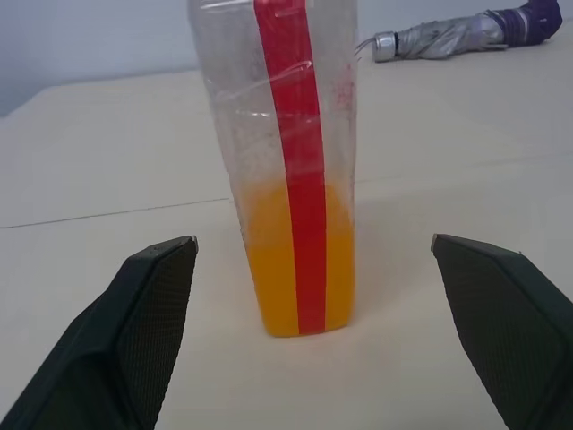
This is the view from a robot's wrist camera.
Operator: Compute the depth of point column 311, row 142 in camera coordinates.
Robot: approx. 11.4 cm
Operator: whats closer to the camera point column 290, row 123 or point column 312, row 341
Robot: point column 290, row 123
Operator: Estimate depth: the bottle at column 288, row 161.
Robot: approx. 11.6 cm
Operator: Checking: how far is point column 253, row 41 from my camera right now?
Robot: approx. 10.1 cm
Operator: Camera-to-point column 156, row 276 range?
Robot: approx. 7.3 cm
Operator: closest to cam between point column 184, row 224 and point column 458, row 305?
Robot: point column 458, row 305
